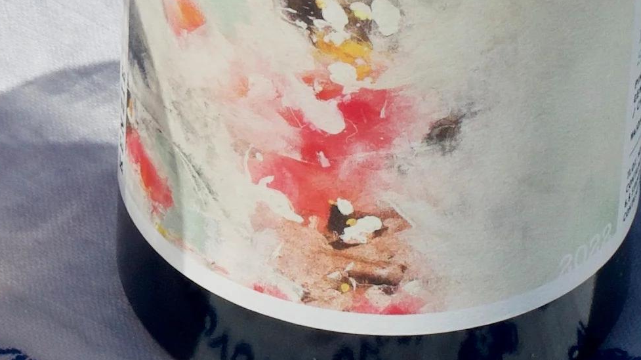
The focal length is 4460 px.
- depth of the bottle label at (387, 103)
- ~642 millimetres
